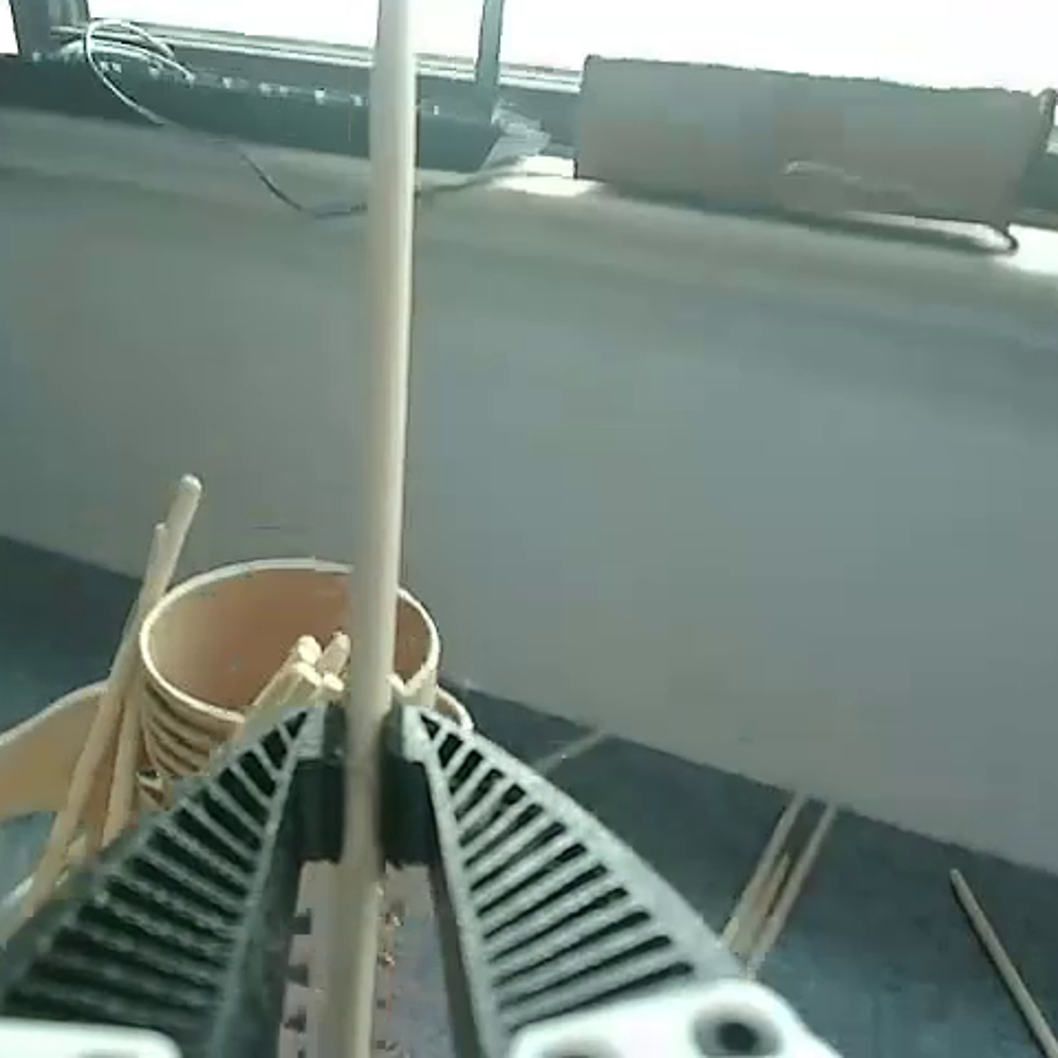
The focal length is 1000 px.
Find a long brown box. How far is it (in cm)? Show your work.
Location: (807, 137)
Edges: (580, 124), (1031, 161)
Size in the image = √((1031 − 580)² + (161 − 124)²) = 453 px
True size ≈ 18.4 cm
Depth = focal length × true size ÷ size in the image = 1000 × 18.4 ÷ 453 = 40.6 cm
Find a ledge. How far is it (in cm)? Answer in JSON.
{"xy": [948, 258], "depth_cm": 41.0}
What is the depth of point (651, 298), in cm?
50.1
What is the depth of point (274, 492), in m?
0.640
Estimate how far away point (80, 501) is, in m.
0.720
